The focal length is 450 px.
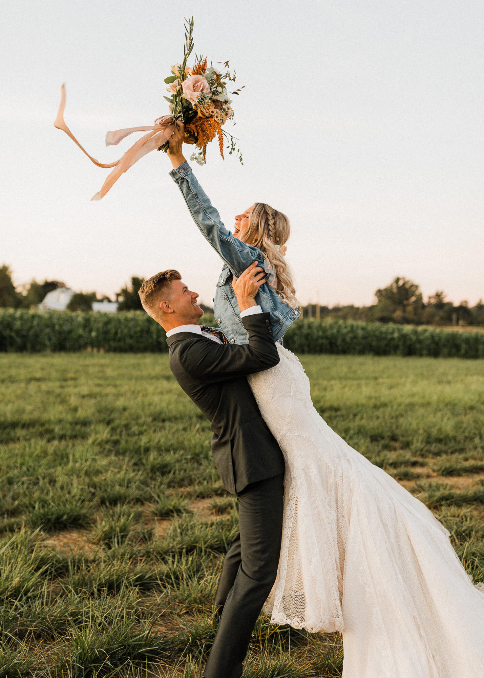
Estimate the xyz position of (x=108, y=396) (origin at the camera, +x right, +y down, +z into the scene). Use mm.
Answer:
(-2882, 1240, 9750)

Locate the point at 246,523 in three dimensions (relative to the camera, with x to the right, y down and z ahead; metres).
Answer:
(0.02, 0.93, 2.28)

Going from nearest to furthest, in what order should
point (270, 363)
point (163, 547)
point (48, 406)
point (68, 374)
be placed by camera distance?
point (270, 363) < point (163, 547) < point (48, 406) < point (68, 374)

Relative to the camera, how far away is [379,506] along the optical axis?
2344 millimetres

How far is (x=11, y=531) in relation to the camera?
403 cm

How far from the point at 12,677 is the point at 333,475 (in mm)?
2002

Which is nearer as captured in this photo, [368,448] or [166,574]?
[166,574]

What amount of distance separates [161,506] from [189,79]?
12.3ft

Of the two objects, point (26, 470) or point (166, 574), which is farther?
point (26, 470)

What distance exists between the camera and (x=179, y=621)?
2.90 metres

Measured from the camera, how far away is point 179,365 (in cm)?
223

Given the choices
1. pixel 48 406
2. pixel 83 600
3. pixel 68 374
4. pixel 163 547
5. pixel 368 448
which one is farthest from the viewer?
pixel 68 374

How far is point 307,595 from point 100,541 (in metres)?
2.33

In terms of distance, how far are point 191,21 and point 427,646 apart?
10.7 feet

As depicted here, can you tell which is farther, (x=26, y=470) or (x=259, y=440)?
(x=26, y=470)

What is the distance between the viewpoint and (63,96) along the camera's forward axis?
2.05m

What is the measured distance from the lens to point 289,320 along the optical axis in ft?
7.64

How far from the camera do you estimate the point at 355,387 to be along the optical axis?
38.5ft

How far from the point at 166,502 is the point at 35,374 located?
31.2 feet

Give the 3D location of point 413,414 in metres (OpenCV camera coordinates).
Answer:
(3.23, 1.43, 8.52)

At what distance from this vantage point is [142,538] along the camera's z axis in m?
3.96

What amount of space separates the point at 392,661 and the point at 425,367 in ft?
60.5

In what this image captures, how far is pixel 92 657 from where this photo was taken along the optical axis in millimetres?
2475
